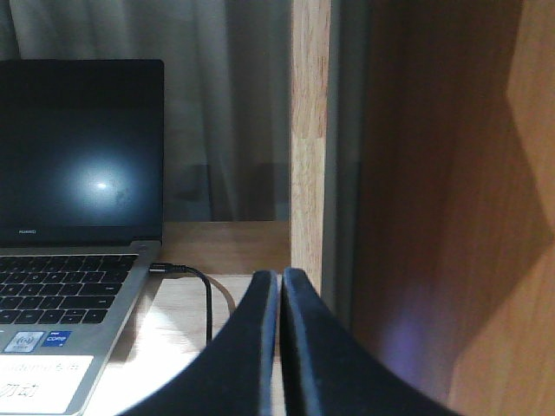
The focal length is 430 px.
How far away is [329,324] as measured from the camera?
8.3cm

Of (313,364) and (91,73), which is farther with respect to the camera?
(91,73)

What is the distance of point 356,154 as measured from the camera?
69.3cm

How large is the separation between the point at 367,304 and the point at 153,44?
1.724ft

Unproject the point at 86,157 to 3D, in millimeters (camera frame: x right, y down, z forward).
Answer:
(-226, -42, 510)

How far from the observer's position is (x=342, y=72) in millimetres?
651

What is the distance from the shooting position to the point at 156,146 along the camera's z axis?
20.53 inches

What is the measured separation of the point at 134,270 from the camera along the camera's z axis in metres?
0.45

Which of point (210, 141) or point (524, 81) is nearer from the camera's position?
point (524, 81)

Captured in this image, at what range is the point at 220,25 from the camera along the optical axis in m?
0.58

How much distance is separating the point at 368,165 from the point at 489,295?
34.6 cm

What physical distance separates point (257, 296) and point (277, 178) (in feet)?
1.87

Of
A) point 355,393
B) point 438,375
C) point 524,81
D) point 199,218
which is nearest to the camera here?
point 355,393

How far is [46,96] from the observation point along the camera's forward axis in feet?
1.66

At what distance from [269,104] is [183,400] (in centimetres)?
58.7

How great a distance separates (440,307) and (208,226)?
0.30m

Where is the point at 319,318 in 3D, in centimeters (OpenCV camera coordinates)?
(0.8, 2.5, 8.5)

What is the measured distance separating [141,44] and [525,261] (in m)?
0.51

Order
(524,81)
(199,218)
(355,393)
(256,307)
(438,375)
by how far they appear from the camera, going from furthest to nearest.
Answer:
(199,218) → (438,375) → (524,81) → (256,307) → (355,393)

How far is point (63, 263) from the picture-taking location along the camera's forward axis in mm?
458

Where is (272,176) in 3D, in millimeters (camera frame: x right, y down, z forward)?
(-8, -26, 661)

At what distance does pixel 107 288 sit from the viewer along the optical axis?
41.8 cm

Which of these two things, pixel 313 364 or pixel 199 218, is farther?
pixel 199 218
